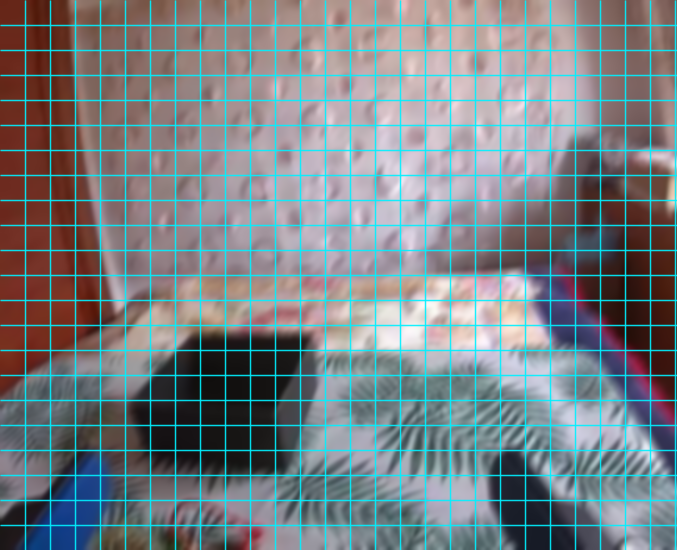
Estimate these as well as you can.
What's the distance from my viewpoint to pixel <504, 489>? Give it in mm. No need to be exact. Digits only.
96
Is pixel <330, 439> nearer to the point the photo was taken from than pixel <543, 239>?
yes
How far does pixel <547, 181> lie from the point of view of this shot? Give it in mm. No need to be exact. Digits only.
2076
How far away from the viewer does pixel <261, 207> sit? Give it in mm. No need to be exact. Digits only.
2238
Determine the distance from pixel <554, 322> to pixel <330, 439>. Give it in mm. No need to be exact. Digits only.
1000
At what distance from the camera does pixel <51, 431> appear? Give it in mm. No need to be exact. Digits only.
389
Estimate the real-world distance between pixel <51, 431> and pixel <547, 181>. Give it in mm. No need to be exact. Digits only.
2221
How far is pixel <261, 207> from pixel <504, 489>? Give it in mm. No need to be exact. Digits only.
2214
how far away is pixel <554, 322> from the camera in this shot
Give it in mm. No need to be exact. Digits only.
1170
